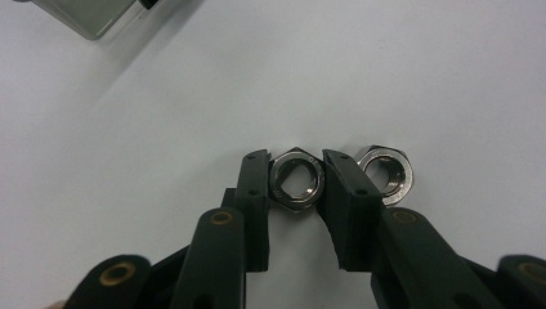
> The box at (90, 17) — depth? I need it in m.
0.100
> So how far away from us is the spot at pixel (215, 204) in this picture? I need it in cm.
11.1
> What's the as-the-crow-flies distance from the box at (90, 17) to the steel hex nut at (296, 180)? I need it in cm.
9.6
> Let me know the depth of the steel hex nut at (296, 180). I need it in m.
0.103
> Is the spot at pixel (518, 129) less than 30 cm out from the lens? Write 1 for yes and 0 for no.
1
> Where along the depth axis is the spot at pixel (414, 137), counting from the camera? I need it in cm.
11.2
